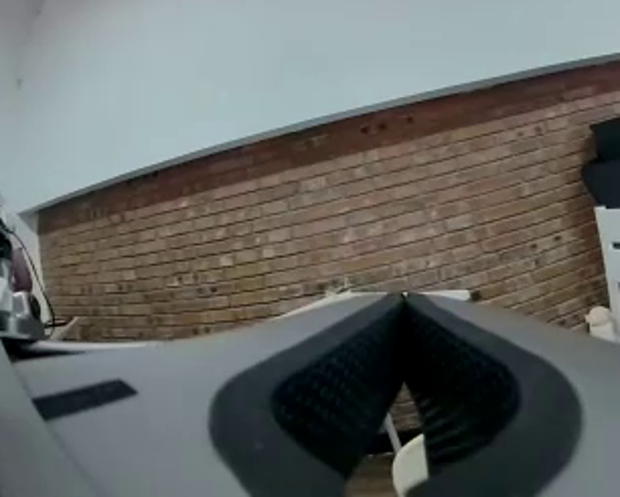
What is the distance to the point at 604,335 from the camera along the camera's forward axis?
623mm

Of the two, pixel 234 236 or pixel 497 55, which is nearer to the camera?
pixel 497 55

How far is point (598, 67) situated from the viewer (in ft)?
2.48

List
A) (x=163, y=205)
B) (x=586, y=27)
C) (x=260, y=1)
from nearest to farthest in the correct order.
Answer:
(x=586, y=27)
(x=260, y=1)
(x=163, y=205)

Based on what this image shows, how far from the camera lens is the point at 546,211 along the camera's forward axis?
0.95 meters

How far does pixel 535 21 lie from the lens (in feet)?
2.40

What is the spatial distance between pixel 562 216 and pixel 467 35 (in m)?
0.84

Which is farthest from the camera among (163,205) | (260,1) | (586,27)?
(163,205)

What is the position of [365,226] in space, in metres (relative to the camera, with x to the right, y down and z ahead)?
(0.214, -0.083, 1.199)

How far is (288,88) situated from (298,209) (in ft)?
1.62

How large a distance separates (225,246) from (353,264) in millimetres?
567

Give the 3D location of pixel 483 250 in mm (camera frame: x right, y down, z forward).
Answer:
(648, 39, 1057)

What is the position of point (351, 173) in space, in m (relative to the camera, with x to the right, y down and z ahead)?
(0.158, -0.295, 1.195)

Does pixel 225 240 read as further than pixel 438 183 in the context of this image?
Yes

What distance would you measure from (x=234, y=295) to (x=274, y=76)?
936mm

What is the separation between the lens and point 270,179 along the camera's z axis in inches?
51.75

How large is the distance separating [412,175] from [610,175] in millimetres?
787

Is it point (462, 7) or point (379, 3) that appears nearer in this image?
point (462, 7)

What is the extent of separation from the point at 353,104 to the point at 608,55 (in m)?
1.12

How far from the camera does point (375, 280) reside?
1.21 meters

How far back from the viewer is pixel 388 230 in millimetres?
1171

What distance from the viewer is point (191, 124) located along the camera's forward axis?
4.185ft

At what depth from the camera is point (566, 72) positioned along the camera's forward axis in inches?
32.26
